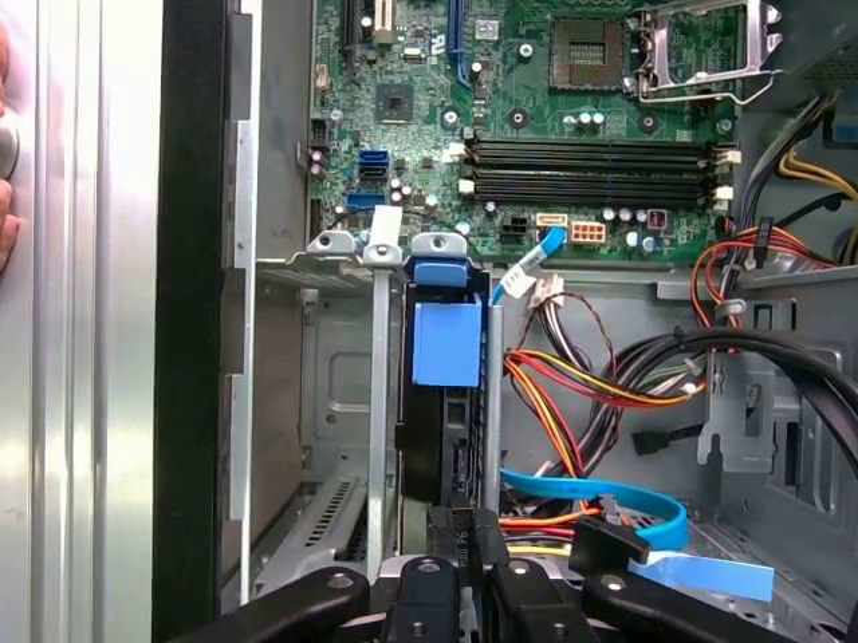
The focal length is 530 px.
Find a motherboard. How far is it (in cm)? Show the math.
Position in the image: (489, 117)
Edges: (312, 126), (733, 133)
Size in the image = sqrt((733 - 312)**2 + (133 - 126)**2) = 421 px
Actual size ~ 24.7 cm
Depth = focal length * actual size / size in the image = 530 * 24.7 / 421 = 31.1 cm
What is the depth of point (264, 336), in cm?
25.1
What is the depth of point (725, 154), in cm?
29.1
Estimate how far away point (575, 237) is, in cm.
30.6
